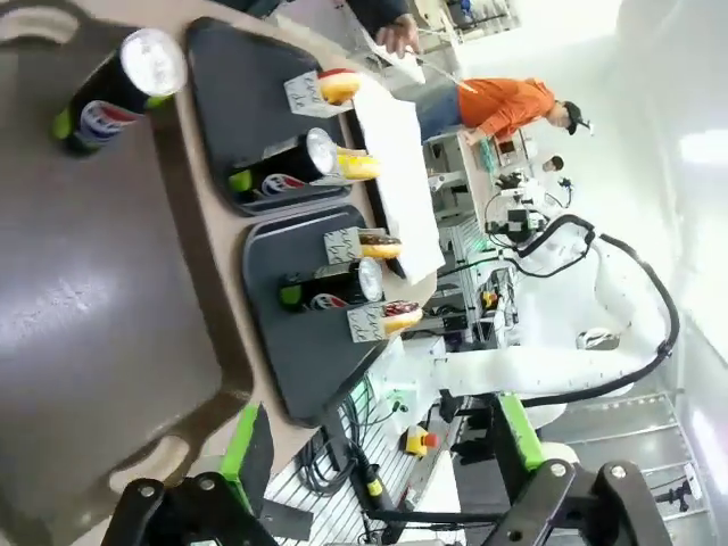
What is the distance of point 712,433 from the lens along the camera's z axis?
9.711 feet

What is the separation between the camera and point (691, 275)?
328.3cm

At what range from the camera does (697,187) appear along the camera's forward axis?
2.864 meters

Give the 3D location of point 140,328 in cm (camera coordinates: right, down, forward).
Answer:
(-19.3, 2.9, 30.6)

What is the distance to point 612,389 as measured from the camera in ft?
2.945

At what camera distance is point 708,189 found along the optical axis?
2702 millimetres

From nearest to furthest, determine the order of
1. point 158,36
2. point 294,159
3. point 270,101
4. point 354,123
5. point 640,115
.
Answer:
point 158,36 < point 294,159 < point 270,101 < point 354,123 < point 640,115

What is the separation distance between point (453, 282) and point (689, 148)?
2.672m

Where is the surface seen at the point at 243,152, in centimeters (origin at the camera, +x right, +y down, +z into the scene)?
(-15.5, -17.0, 46.1)

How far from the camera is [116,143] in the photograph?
0.295 m

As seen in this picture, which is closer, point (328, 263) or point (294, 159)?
point (294, 159)

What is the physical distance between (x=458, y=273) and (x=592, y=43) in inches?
121.43

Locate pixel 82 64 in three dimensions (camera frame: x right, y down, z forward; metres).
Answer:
(-0.255, -0.202, 0.255)

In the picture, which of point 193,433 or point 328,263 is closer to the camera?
point 193,433

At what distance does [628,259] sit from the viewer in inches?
38.67

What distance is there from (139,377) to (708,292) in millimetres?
4351

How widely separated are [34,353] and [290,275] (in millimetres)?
333

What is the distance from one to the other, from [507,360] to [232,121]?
83.8 cm

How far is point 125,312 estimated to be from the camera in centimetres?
29.4

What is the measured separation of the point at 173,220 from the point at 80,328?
5.54 inches

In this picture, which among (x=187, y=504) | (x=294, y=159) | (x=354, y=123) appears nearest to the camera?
(x=187, y=504)

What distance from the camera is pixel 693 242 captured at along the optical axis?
314.8cm
